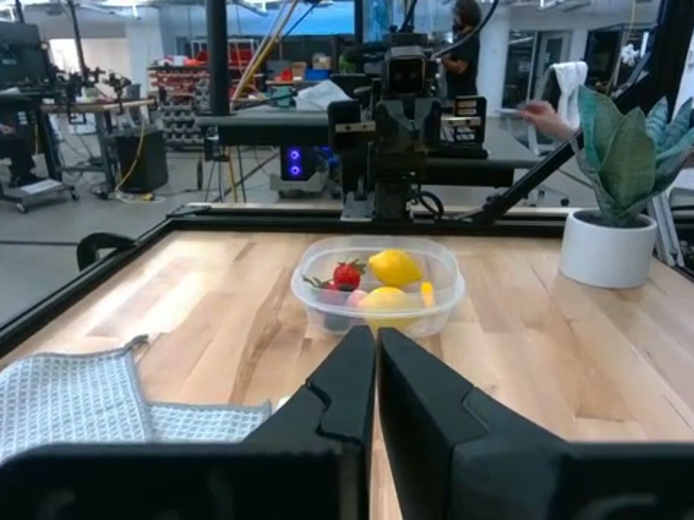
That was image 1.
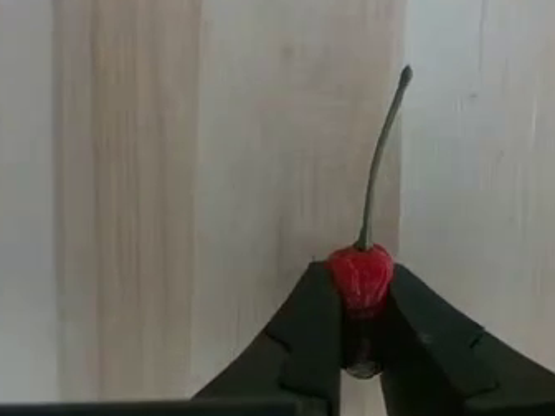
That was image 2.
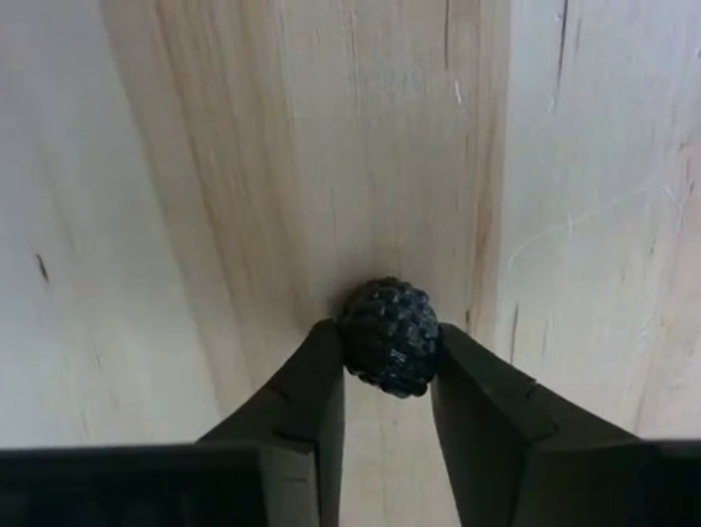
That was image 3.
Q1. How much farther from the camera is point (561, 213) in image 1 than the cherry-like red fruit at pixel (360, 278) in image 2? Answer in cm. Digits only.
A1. 74.7

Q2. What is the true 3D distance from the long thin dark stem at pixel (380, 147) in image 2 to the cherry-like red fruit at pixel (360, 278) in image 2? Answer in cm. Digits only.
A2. 3.2

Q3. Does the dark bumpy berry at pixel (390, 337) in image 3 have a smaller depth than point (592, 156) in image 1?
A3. yep

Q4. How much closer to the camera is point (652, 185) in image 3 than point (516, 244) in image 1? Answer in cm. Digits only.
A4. 65.5

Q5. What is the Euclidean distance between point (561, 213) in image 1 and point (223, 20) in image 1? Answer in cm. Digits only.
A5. 72.6

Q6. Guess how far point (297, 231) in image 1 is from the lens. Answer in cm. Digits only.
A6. 85.1

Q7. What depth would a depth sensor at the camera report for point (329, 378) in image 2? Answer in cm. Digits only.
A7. 6.6

